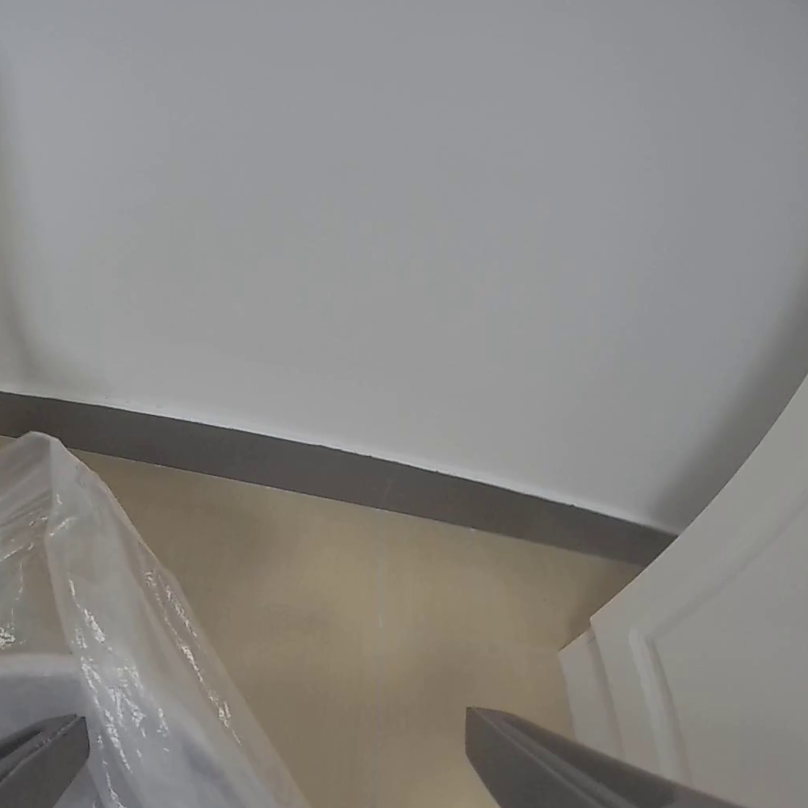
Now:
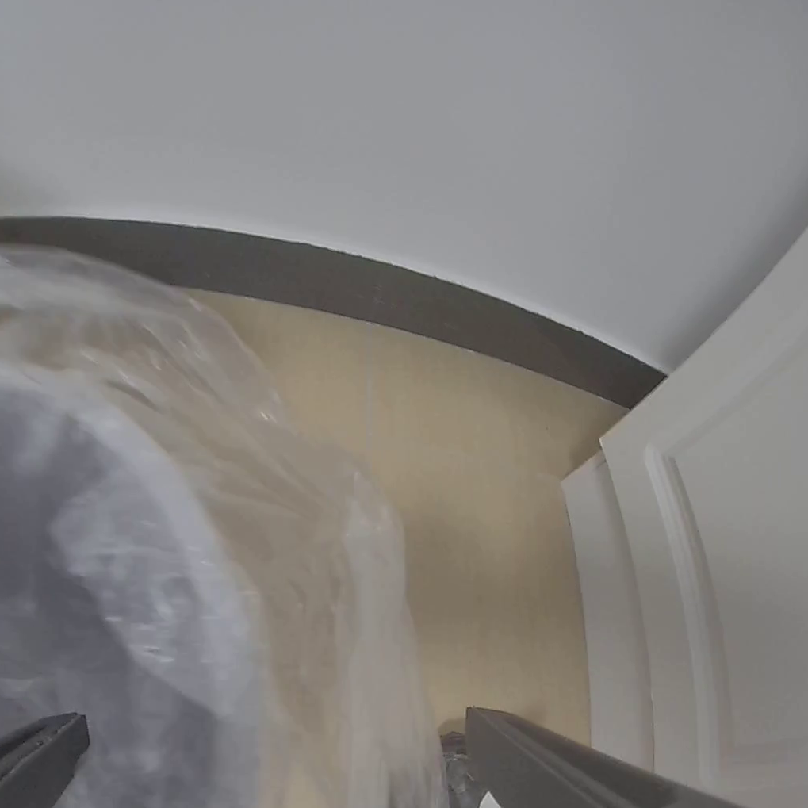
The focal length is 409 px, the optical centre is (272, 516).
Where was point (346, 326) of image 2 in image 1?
[358, 514]
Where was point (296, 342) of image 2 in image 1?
[313, 534]
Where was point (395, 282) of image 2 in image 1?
[401, 476]
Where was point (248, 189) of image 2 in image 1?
[272, 399]
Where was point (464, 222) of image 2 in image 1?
[462, 424]
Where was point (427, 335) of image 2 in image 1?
[431, 518]
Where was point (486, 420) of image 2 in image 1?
[486, 600]
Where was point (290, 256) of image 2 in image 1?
[308, 455]
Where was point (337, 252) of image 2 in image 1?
[350, 453]
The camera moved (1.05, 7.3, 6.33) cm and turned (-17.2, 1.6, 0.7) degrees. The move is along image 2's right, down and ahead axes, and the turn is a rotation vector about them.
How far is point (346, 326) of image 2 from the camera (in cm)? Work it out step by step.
In image 1: (358, 514)
Lens distortion: too large to triangulate
Depth by eye ≈ 51.7 cm
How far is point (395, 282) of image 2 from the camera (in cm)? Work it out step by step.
In image 1: (401, 476)
Lens distortion: too large to triangulate
Depth by eye ≈ 46.6 cm
